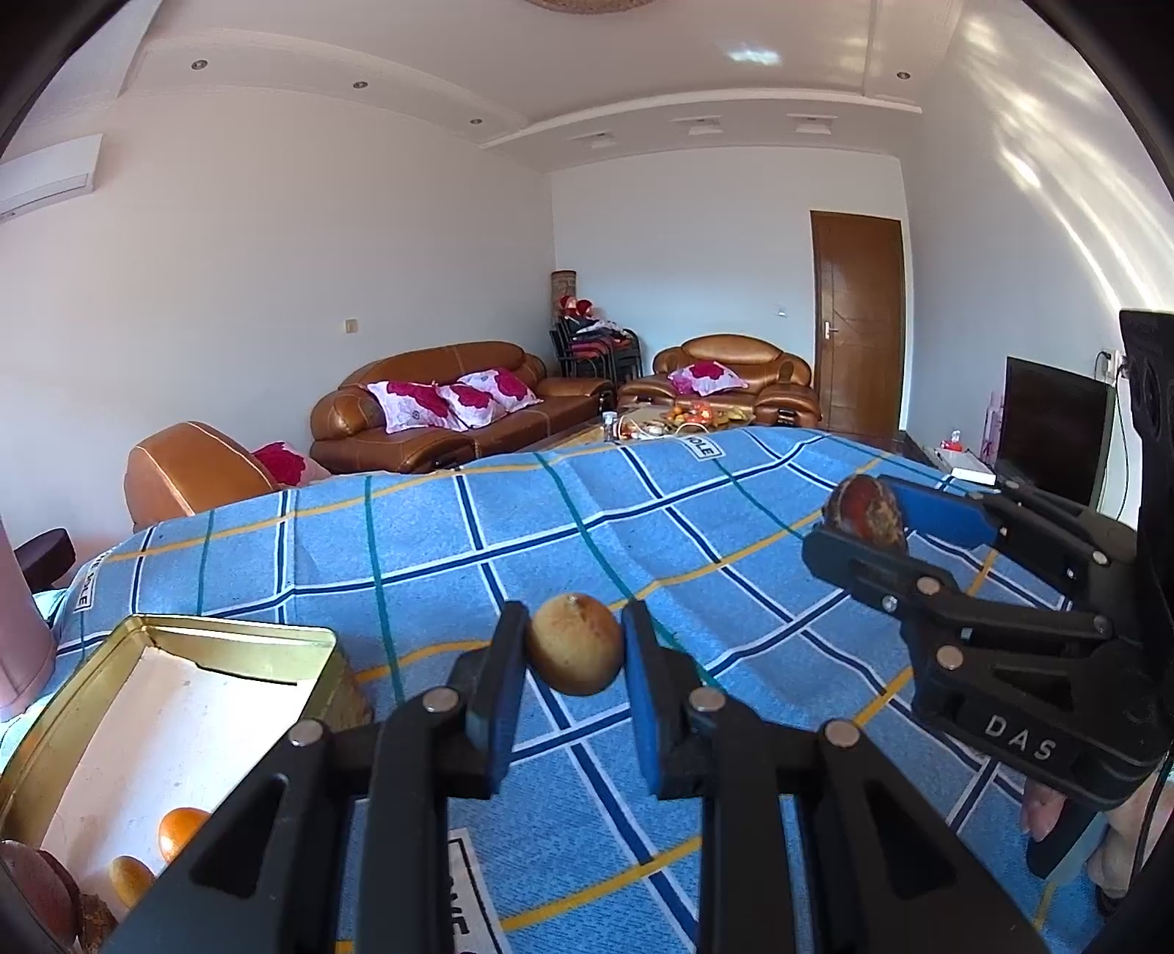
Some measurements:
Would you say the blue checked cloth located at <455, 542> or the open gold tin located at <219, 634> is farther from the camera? Between the blue checked cloth located at <455, 542> and the open gold tin located at <219, 634>, the one lying at greater depth is the blue checked cloth.
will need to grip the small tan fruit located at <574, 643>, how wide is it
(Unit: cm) Side to side, the width of the small tan fruit located at <574, 643> is about 2.3 cm.
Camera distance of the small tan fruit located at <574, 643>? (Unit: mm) Looking through the camera, the small tan fruit located at <574, 643> is about 100 mm away.
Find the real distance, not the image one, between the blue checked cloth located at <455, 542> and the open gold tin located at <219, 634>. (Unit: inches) A string stretched from the blue checked cloth located at <455, 542> to the open gold tin located at <219, 634> would measure 7.0 in.
